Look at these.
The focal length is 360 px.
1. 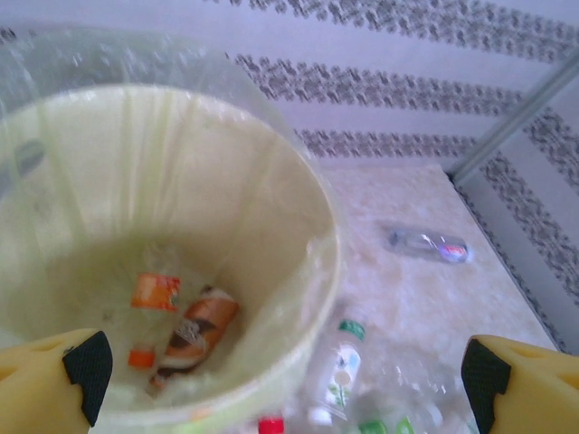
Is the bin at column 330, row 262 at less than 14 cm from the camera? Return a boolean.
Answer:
false
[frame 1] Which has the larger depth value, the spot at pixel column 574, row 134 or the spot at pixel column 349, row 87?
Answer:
the spot at pixel column 574, row 134
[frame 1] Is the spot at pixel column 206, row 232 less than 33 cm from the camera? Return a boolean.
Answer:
false
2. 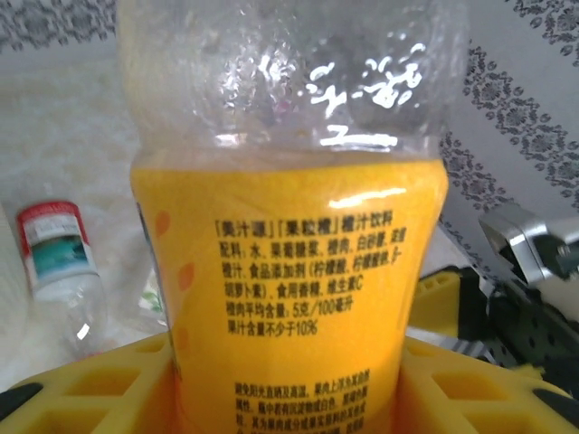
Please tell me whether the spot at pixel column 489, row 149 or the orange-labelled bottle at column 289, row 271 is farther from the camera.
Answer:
the spot at pixel column 489, row 149
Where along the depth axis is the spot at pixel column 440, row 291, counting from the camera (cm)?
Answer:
28.6 cm
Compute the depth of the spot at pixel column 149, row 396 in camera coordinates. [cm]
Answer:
6.2 cm
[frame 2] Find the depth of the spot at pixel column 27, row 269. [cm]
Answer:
35.7 cm
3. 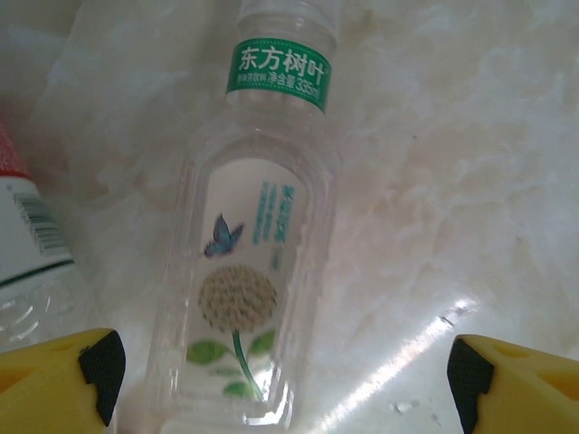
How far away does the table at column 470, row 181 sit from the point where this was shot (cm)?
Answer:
17.9 cm
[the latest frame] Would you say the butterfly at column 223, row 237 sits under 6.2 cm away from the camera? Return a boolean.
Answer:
false
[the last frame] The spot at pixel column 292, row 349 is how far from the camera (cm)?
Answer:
17.4 cm
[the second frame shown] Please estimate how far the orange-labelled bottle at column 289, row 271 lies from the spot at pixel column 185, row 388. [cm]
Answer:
3.3 cm
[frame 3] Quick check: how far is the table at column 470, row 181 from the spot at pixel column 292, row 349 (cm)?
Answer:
12.3 cm
